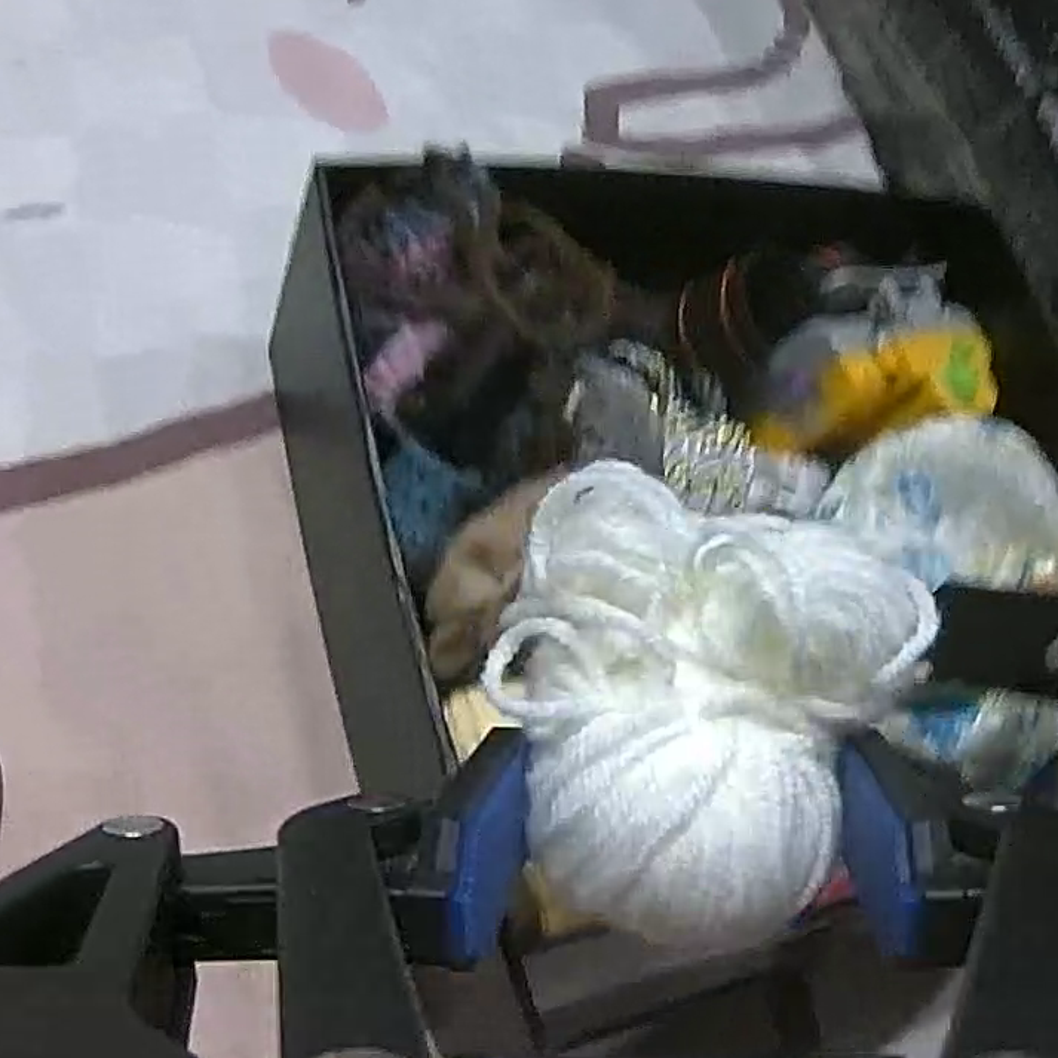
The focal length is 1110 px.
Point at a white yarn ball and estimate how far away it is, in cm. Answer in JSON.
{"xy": [684, 664], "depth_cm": 13.8}
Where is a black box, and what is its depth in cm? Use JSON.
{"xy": [659, 229], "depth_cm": 26.9}
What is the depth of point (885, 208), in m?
0.297
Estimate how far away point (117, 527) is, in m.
0.225
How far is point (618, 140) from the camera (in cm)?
34.8
